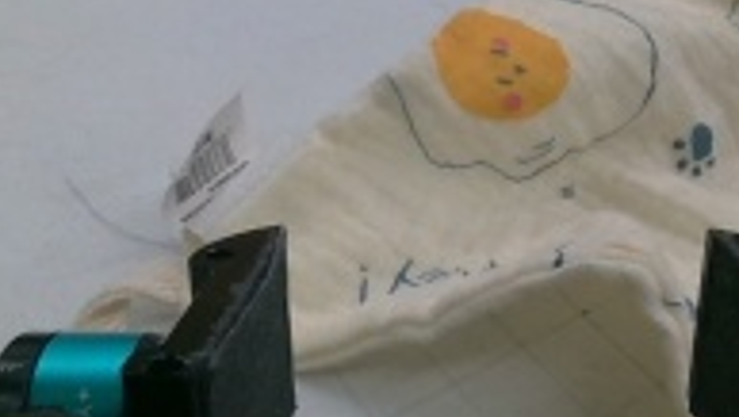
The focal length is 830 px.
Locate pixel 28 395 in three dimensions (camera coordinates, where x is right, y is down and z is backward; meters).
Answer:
(-0.031, 0.017, -0.076)

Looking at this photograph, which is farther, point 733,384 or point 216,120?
point 216,120

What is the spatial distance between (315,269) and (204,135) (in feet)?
0.17

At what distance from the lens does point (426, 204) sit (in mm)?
198

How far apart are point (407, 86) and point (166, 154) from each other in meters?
0.06

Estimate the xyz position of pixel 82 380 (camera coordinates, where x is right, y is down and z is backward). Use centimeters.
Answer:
(-2.6, 1.6, -7.6)

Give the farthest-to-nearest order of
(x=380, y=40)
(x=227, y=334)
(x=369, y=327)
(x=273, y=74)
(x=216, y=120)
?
(x=380, y=40) > (x=273, y=74) > (x=216, y=120) > (x=369, y=327) > (x=227, y=334)

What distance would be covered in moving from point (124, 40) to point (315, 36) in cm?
5.8

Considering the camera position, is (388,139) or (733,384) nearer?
(733,384)

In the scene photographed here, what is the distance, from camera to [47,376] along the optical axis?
0.253ft

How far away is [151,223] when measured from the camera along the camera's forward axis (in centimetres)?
19.3

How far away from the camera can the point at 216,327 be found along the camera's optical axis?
76 mm

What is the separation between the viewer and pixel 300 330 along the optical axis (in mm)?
170

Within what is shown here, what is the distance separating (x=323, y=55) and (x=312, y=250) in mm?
95

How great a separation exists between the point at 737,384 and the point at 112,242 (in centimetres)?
13.9

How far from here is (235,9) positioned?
0.904 ft

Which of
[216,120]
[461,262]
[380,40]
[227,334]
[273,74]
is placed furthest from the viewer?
[380,40]

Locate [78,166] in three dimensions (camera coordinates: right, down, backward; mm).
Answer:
(-70, -10, -205)

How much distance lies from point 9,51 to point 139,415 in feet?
0.65

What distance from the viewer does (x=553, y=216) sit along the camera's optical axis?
20.7 cm

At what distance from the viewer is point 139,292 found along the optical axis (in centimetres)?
17.6

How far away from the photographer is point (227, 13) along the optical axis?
0.27 m

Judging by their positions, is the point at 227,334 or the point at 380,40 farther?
the point at 380,40
